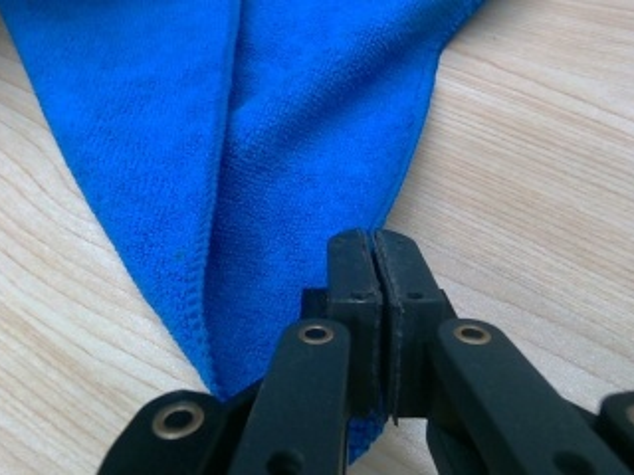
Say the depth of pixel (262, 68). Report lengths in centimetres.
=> 17.7 centimetres
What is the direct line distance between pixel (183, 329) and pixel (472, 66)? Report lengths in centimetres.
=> 14.8 centimetres
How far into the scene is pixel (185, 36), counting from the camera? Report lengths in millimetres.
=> 188 millimetres
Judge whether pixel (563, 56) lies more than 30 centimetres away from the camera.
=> no
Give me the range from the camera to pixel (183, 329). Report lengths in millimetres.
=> 115 millimetres
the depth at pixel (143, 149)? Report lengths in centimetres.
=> 16.4 centimetres
